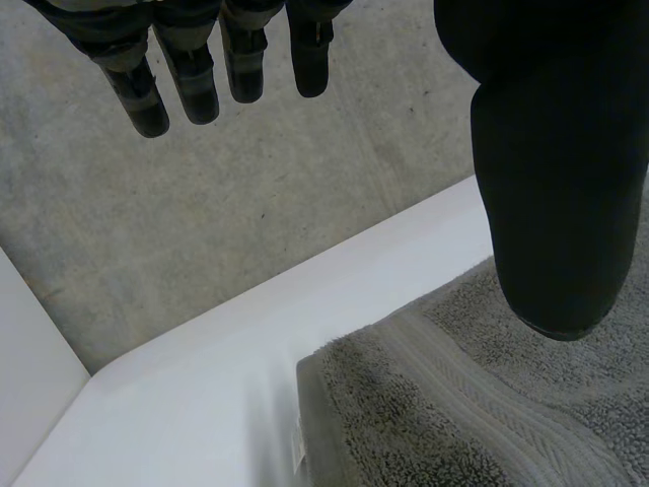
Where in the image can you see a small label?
(299, 446)

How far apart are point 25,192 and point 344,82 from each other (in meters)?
0.496

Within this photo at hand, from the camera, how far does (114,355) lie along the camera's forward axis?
61.4cm

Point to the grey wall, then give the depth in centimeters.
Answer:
[204, 224], 61.9 centimeters

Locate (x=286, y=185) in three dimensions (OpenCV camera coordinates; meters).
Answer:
(-0.063, -0.100, 0.644)

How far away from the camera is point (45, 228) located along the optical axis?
1.845ft

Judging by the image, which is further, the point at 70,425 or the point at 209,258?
the point at 209,258

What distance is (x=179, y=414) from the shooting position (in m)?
0.407

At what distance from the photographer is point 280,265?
659 millimetres

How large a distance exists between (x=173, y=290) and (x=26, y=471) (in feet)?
0.901

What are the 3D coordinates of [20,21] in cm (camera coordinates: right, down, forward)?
(-39.8, -29.4, 51.7)

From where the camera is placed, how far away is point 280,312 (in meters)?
0.524

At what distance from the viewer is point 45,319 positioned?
576mm

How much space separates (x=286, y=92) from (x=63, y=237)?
394 mm

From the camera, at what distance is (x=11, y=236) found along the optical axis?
0.553 m

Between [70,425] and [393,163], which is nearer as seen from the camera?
[70,425]

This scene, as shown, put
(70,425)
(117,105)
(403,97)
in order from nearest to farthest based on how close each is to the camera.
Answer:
(70,425) < (117,105) < (403,97)

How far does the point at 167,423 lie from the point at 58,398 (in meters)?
0.246

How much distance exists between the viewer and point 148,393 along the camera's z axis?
0.477 metres
